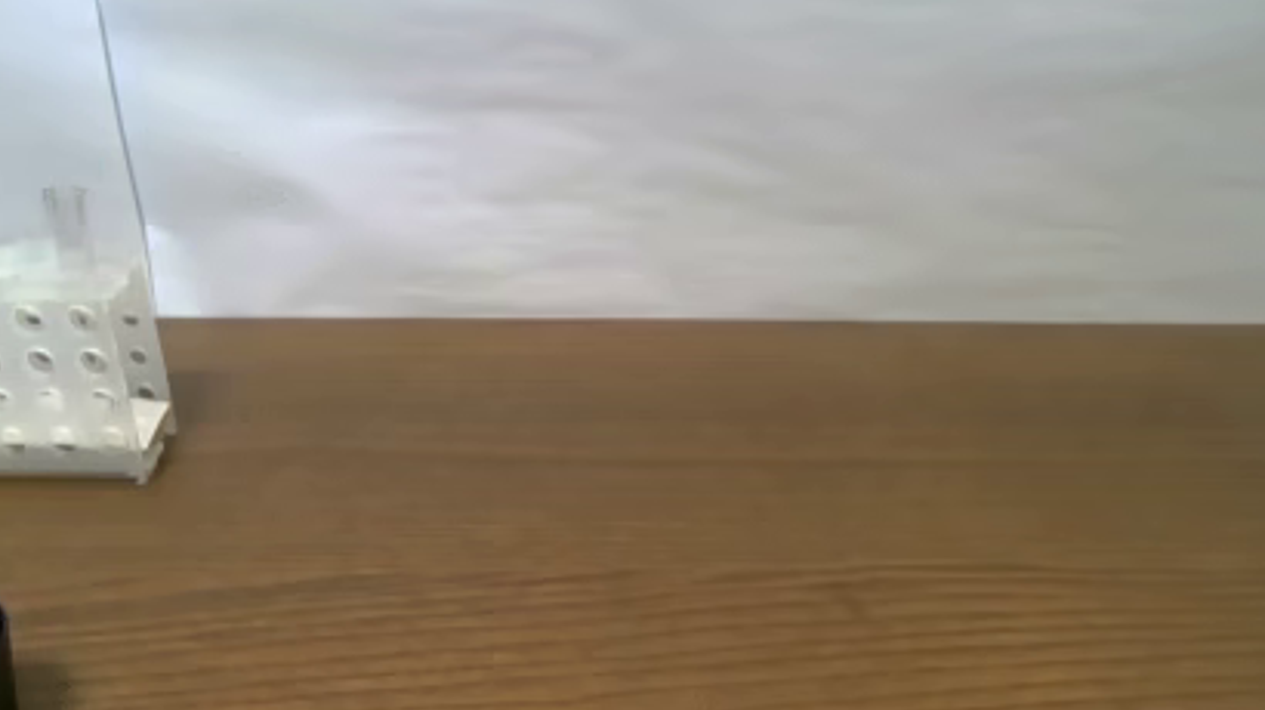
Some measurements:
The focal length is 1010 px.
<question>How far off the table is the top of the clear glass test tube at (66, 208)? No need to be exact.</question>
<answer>The top of the clear glass test tube at (66, 208) is 11 centimeters above the table.</answer>
